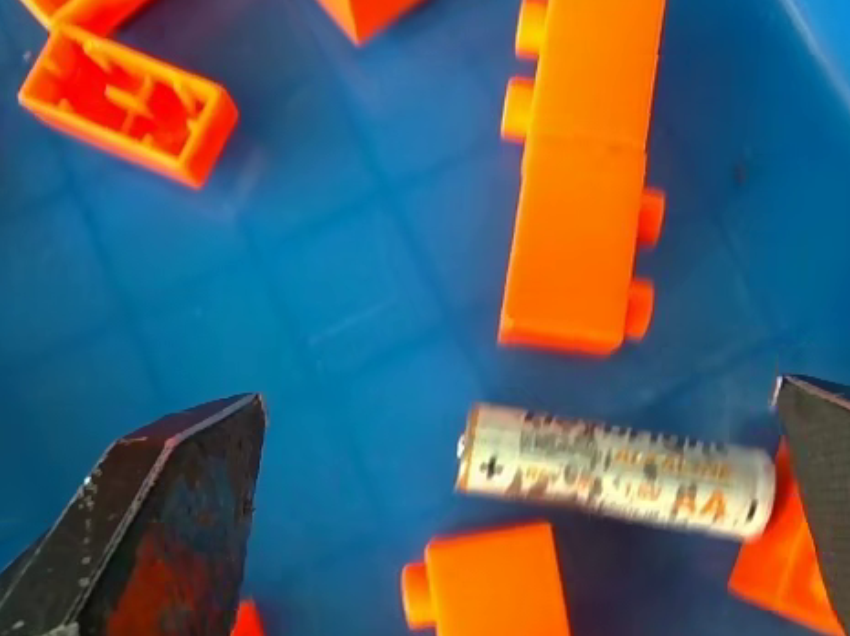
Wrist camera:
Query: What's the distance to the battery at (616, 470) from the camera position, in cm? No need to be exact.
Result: Maybe 11cm.
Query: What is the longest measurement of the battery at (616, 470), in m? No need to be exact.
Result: Around 0.05m long.
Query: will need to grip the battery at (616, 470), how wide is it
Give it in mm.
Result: 13mm wide.
